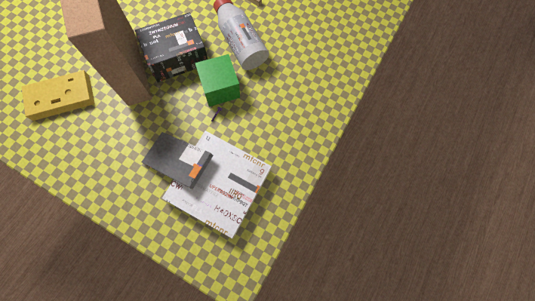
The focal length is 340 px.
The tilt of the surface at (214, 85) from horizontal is 1 degree.
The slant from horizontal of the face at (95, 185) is 0 degrees.
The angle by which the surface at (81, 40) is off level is 90 degrees.
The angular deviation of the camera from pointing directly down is 15 degrees.
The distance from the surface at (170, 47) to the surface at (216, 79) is 0.081 meters.
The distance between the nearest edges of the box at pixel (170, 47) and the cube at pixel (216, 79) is 0.018 meters.
